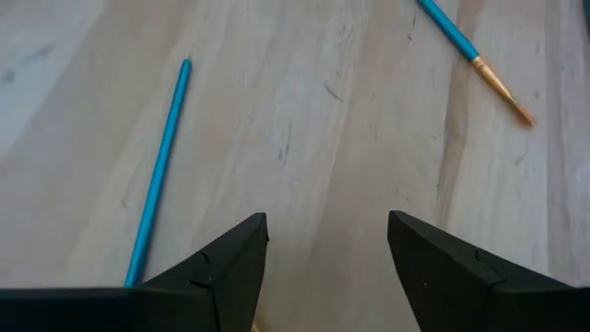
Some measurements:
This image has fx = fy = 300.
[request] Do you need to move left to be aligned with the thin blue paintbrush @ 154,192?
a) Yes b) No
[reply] a)
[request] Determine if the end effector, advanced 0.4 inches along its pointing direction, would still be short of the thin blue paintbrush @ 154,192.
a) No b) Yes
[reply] b)
